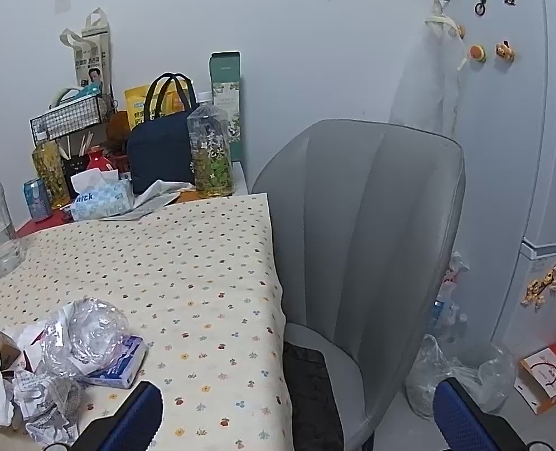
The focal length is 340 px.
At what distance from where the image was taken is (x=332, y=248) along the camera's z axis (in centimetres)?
69.4

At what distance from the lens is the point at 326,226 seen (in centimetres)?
69.9

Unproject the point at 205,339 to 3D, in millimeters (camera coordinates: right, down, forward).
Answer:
(-74, 112, 324)

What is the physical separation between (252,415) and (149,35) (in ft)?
3.706

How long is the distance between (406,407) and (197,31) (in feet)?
4.652

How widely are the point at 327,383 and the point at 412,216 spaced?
0.341 m

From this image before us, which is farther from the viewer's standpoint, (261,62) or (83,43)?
(261,62)

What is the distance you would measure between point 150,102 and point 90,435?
35.86 inches

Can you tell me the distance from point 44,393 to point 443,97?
4.289 feet

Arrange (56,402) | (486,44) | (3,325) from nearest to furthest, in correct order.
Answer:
(56,402), (3,325), (486,44)

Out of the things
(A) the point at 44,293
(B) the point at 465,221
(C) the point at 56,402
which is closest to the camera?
(C) the point at 56,402

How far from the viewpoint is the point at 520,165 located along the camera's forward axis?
783mm

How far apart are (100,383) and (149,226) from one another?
38.9cm

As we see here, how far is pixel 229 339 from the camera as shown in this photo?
323 millimetres

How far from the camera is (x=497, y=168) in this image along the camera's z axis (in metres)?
0.879

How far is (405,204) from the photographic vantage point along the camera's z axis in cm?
53.6

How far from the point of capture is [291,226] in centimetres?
74.1

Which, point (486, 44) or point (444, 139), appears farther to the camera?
point (486, 44)

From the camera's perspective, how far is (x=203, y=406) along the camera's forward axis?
0.246 m

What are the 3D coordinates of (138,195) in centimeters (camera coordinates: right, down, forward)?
(-33.8, -8.1, 78.7)

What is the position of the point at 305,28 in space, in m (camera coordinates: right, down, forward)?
(0.081, -0.663, 1.000)

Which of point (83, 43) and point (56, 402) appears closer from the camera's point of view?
point (56, 402)

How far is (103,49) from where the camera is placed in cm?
88.5
